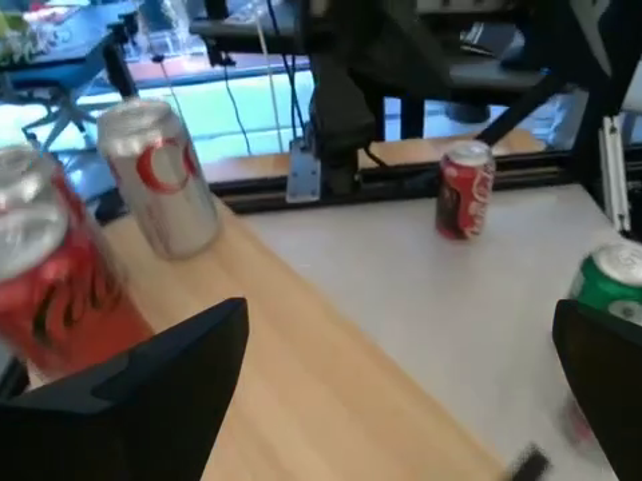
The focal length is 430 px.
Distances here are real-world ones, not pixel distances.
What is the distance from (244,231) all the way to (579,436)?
0.35 meters

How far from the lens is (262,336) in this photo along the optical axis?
1.031 ft

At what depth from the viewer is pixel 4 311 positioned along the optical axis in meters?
0.21

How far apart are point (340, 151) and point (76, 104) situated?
2.76 meters

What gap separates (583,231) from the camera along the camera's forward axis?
55.6 centimetres

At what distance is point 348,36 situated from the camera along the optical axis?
0.22m

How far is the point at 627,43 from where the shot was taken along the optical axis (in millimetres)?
491

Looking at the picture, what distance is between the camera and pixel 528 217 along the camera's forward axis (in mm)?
588

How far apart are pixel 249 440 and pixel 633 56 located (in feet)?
1.95

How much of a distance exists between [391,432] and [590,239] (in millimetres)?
442

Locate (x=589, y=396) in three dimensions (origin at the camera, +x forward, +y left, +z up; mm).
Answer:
(85, -55, -32)

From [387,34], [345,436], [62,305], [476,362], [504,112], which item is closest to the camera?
[387,34]

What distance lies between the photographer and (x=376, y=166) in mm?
684

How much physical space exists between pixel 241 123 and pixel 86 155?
3.221ft

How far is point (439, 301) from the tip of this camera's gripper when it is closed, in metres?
0.41

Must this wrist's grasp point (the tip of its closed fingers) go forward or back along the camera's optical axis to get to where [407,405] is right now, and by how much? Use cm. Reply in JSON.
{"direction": "forward", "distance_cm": 15.5}

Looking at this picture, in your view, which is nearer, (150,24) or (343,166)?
(343,166)

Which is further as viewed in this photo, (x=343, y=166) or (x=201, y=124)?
(x=201, y=124)

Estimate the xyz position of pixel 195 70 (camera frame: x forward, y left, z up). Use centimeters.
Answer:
(250.5, 70.6, 96.8)

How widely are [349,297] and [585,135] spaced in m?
0.40

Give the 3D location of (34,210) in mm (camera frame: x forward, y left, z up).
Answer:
(238, 152, 16)

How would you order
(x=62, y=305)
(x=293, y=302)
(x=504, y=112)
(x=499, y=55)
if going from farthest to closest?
(x=499, y=55) → (x=504, y=112) → (x=293, y=302) → (x=62, y=305)

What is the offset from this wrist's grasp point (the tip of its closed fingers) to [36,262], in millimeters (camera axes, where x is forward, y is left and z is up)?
(103, 151, 10)

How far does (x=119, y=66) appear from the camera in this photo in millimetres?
1947

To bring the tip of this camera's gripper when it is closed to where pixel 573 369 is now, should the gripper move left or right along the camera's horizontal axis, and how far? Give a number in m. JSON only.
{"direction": "right", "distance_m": 0.039}

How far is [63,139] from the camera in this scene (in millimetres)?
2848
